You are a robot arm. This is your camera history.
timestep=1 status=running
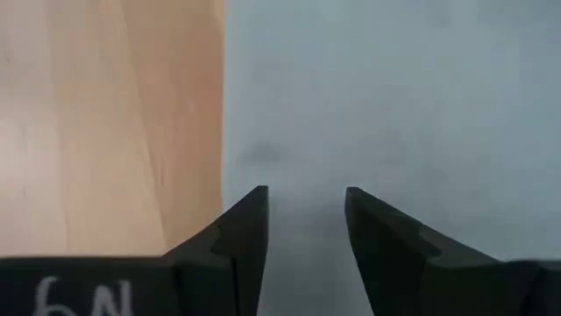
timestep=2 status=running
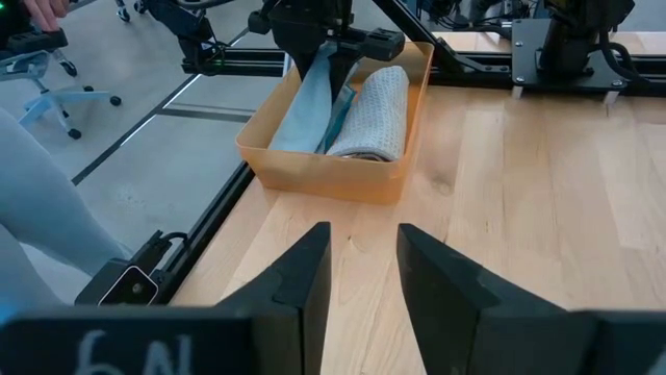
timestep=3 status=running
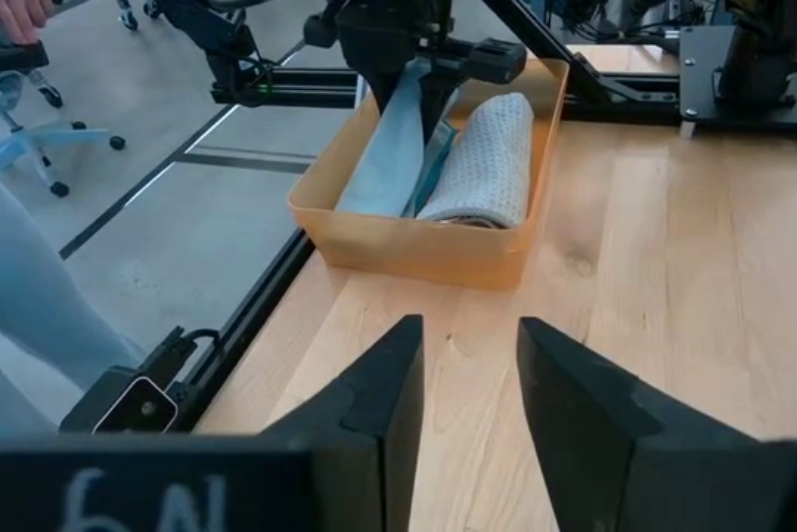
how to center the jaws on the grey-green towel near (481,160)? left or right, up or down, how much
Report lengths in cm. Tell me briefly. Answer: 3.3 cm right and 0.1 cm up in the gripper's frame.
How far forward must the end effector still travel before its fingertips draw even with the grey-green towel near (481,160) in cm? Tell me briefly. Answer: Something like 29.7 cm.
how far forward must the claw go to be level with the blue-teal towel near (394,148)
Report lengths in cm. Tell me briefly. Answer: Around 30.2 cm forward.
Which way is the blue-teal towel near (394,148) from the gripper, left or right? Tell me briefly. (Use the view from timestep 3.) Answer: My answer: left.
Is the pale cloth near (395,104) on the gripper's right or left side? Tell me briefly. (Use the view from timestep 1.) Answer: Looks like right.
